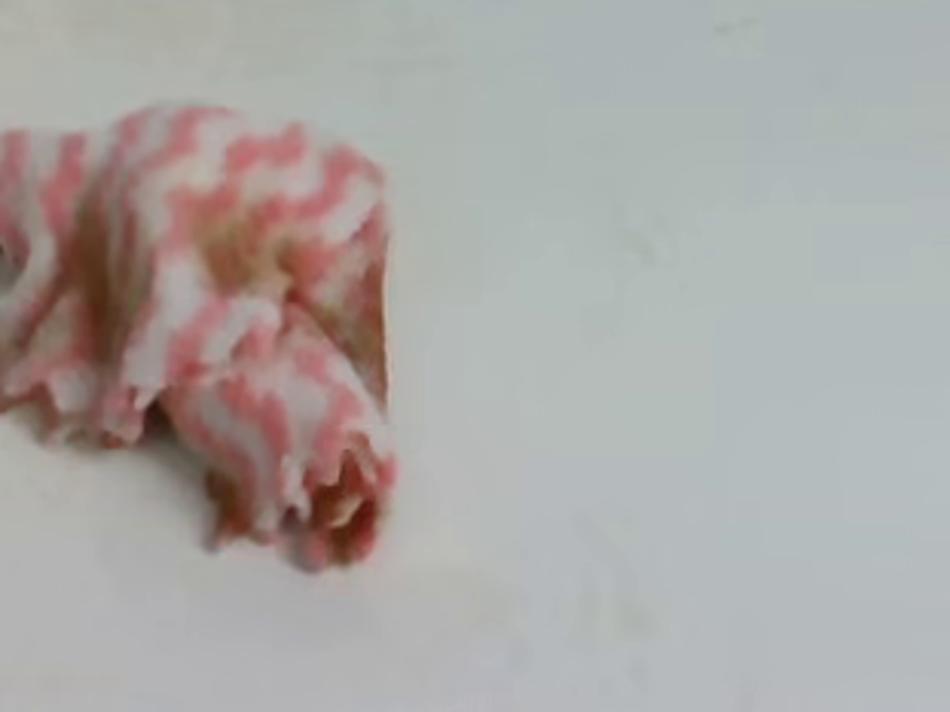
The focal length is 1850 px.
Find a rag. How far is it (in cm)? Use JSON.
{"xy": [175, 310], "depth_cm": 35.2}
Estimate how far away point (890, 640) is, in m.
0.34
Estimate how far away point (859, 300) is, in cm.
40.5
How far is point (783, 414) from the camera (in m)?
0.38
